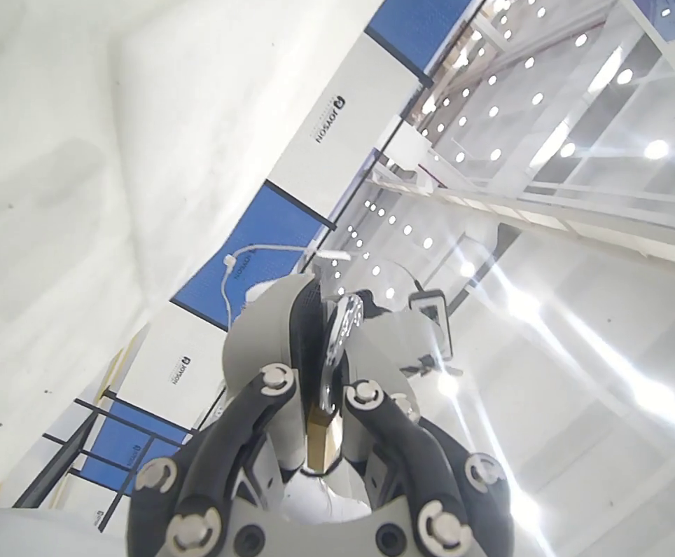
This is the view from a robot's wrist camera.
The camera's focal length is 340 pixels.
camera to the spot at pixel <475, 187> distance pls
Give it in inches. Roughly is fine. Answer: 395 inches
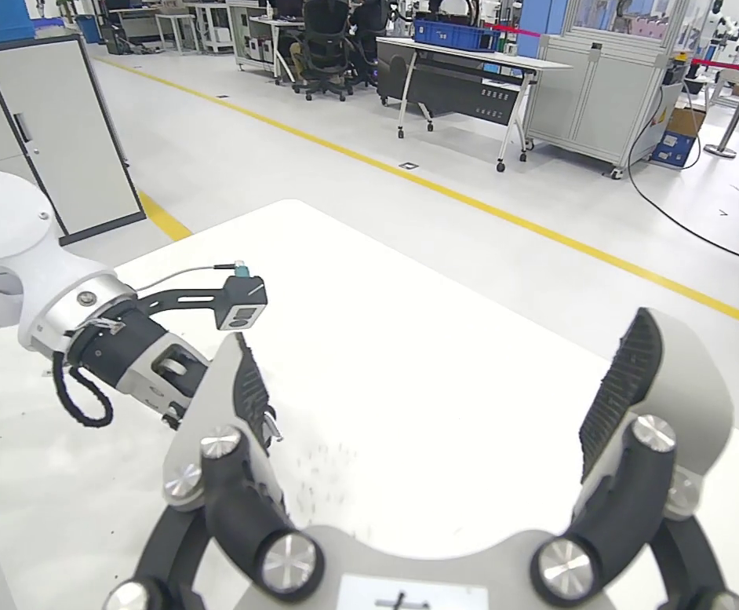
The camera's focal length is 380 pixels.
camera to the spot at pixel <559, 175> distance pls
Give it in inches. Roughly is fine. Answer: 105 inches
